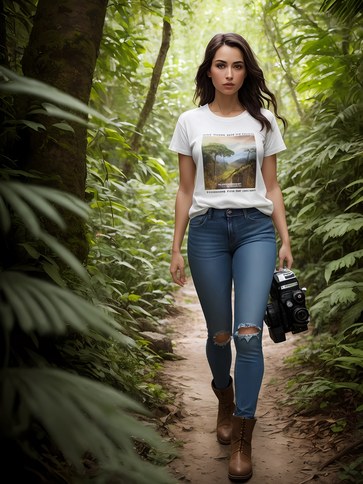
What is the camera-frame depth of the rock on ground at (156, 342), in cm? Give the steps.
Opposite edges: (138, 333), (172, 352)
Physical size across the view ~ 35.2 cm
Size in the image = sqrt((172 - 138)**2 + (352 - 333)**2) = 39 px
Focal length ~ 400 px
Distance from the camera = focal length * physical size / size in the image = 400 * 35.2 / 39 = 361.0 cm
